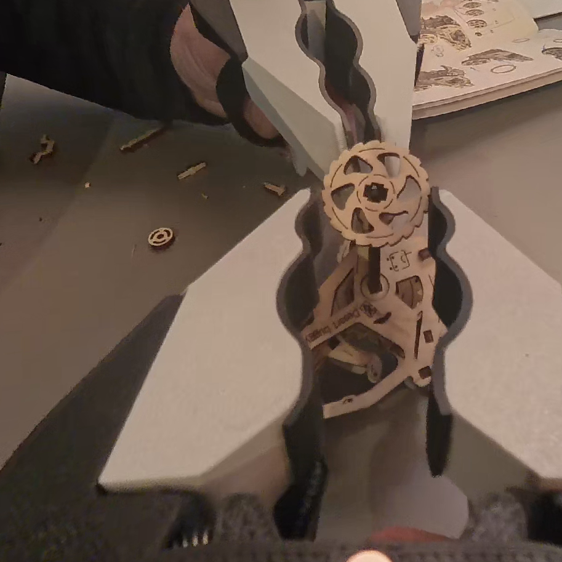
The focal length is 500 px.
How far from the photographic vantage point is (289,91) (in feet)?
0.527

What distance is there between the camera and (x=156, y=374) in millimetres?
83

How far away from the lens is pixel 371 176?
14.1 cm

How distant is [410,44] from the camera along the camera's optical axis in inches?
6.58

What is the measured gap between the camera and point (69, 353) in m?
0.248

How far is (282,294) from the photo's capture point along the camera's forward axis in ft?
0.311

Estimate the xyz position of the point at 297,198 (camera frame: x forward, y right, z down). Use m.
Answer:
(0.122, 0.006, -0.021)

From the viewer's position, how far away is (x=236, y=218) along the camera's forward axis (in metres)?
0.281

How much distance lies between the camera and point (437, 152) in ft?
0.927

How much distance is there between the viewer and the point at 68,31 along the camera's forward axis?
30.0 centimetres

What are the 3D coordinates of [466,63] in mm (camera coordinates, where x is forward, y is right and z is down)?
(305, 128, -150)
